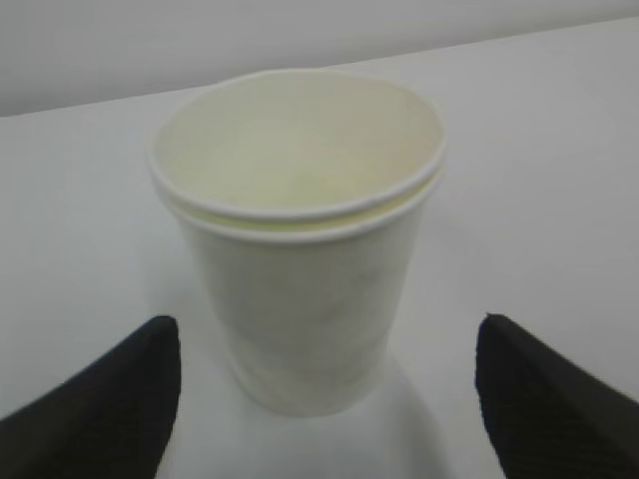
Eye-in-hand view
Prompt: farther from camera: the paper cup at (x=301, y=259) than pixel (x=520, y=47)? (yes/no)
Response: No

Prompt: Give me the range from the camera to pixel (x=439, y=24). Give it in meters. Number only.
Response: 0.421

Prompt: Estimate the distance between the camera and pixel (x=79, y=263). Give it in meters. Number only.
Response: 0.211

Prompt: Where along the depth axis is pixel (x=485, y=208), counting from the camera, in meters? Number only.
Response: 0.245

